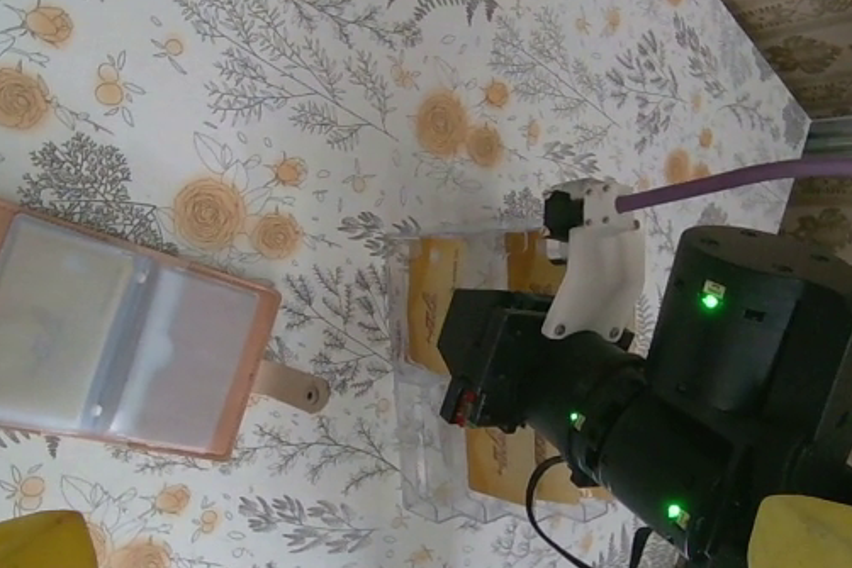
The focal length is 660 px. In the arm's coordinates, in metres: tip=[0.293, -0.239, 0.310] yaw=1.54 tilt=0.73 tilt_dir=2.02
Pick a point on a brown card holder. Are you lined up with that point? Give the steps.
Brown card holder: pixel (294, 387)
Where the gripper would land if lowered straight down: (51, 308)
Offset right in the image: about 0.121 m
Offset up in the image: about -0.059 m
Image right, in the arm's axes = (cos(yaw), sin(yaw)) = (cos(1.54), sin(1.54)) = (0.031, 1.000)
Image up, in the arm's axes = (-sin(yaw), cos(yaw)) = (-1.000, 0.031)
Move = offset right * image right + offset up * image up = 0.121 * (0.031, 1.000) + (-0.059) * (-1.000, 0.031) = (0.063, 0.119) m
New position = tip + move = (0.293, -0.239) + (0.063, 0.119) = (0.356, -0.120) m
Length of the move = sqrt(0.063^2 + 0.119^2) = 0.135 m
Lined up (within 0.02 m)? 0.135 >= 0.02, so no
